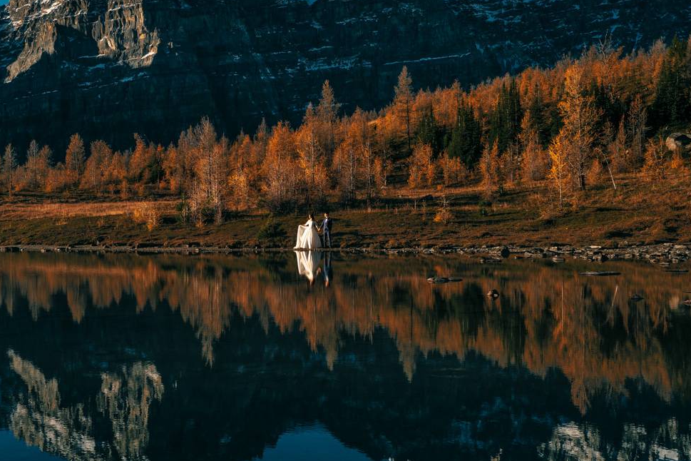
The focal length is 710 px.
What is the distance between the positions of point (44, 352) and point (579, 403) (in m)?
21.1

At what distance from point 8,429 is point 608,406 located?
17.4 meters

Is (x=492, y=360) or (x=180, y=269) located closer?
(x=492, y=360)

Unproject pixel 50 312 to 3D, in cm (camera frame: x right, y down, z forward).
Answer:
(-1693, 474, 3987)

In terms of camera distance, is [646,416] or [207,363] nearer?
[646,416]

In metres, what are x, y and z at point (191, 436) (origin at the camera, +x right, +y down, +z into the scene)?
(-4.19, 5.55, 19.26)

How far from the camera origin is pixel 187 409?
21.5 m

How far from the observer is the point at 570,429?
19649 millimetres

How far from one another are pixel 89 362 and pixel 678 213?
69757mm

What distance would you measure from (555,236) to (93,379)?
205ft

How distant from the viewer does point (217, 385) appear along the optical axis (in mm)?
24233

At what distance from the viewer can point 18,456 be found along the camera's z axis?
1788 centimetres

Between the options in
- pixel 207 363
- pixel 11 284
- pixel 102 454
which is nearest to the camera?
pixel 102 454

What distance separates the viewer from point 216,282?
177 ft

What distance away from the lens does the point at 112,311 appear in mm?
40341

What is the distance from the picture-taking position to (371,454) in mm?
18180

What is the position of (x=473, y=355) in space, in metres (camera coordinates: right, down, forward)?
(5.00, 4.87, 28.69)

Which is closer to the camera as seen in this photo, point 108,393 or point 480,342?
point 108,393

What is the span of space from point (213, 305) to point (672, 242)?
163ft

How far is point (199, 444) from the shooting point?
18.6 m

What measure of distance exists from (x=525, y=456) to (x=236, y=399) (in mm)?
9188

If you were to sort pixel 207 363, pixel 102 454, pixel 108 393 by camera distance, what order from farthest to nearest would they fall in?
1. pixel 207 363
2. pixel 108 393
3. pixel 102 454

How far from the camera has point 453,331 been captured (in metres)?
33.4
